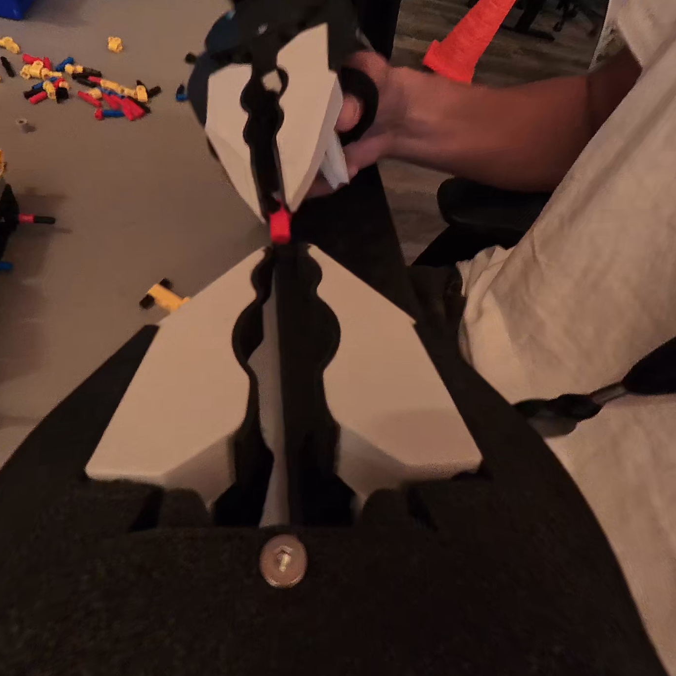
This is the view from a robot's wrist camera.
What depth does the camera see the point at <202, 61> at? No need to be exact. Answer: about 19 centimetres
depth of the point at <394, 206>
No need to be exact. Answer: about 140 centimetres
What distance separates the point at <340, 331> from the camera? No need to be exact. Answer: about 10 centimetres
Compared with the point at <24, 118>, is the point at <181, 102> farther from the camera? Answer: yes
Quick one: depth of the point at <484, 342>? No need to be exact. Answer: about 30 centimetres
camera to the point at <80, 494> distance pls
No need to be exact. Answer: about 6 centimetres
